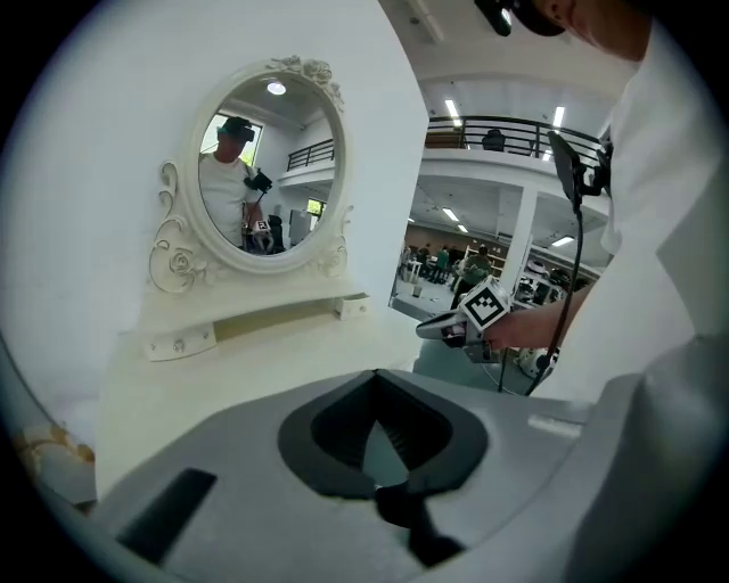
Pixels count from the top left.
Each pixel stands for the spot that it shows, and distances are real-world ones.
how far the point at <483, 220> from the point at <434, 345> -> The direct distance between the point at <483, 220> and the point at <434, 345> works out to 3921 millimeters.
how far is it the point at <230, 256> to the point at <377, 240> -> The actual distance between the point at <230, 256> and the point at <377, 240> is close to 706 millimeters.
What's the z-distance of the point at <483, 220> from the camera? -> The point at <483, 220> is at a depth of 3935 millimeters.
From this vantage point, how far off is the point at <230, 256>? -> The point at <230, 256> is at a depth of 386 millimeters.
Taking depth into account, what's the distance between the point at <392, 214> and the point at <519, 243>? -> Straight-line distance, the point at <392, 214> to the point at <519, 243>: 2323 millimeters.
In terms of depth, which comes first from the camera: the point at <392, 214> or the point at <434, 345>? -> In this photo, of the point at <392, 214> and the point at <434, 345>, the one closer to the camera is the point at <392, 214>.
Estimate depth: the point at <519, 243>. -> The point at <519, 243> has a depth from the camera of 1979 millimeters.
